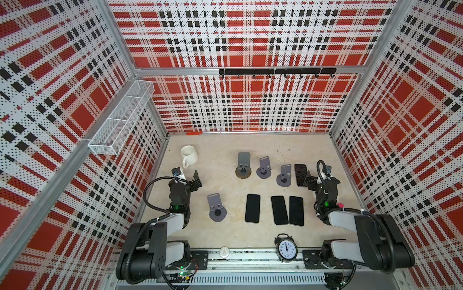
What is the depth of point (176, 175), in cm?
74.1
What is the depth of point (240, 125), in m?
1.272
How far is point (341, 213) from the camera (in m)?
0.590
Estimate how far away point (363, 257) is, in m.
0.464
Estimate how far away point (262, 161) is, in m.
0.960
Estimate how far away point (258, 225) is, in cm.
84.4
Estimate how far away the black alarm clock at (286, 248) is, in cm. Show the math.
Real size ≈ 9.2 cm
Edges: (276, 250), (296, 245)
Apparent size = sqrt((296 - 276)^2 + (250 - 245)^2) = 21 px
Focal length ≈ 180 px
Distance = focal length * real size / apparent size = 180 * 9.2 / 21 = 78.9 cm
